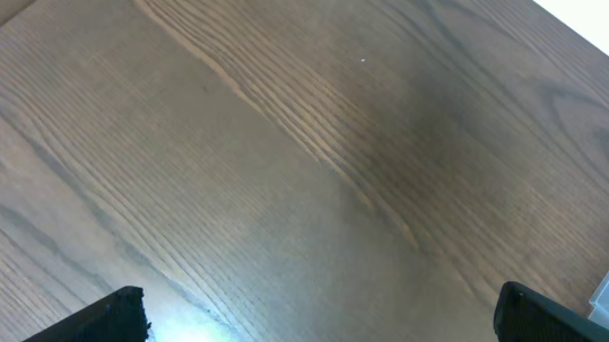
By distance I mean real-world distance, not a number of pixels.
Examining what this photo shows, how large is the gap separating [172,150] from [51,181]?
126 millimetres

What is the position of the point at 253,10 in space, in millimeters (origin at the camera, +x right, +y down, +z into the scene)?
(-61, -193, 444)

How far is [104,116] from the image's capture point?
0.40 metres

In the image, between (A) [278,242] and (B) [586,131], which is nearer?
(A) [278,242]

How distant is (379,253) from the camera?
378 mm

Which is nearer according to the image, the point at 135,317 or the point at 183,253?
the point at 135,317

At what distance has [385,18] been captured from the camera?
0.45m

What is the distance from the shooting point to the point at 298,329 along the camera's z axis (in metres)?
0.36

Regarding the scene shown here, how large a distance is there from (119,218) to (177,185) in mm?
66

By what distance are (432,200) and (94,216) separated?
35.3 centimetres

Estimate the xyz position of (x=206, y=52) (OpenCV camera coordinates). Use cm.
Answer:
(-11.3, -13.7, 42.8)

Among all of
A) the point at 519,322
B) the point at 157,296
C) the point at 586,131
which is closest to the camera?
the point at 519,322

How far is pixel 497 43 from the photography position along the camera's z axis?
447 mm

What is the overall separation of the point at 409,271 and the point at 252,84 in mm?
267

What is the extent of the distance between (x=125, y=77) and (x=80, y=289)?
0.751 feet

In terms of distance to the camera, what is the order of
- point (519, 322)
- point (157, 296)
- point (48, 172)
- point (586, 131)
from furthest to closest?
point (586, 131), point (48, 172), point (157, 296), point (519, 322)

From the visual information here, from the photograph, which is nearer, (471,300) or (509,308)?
(509,308)

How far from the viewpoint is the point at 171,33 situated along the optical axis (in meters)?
0.43

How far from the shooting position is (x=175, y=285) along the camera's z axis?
0.36m

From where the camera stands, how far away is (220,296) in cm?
36.2

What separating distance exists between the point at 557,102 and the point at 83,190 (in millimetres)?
545

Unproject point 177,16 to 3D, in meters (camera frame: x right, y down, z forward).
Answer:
(-0.150, -0.184, 0.438)

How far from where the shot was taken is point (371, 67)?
432mm
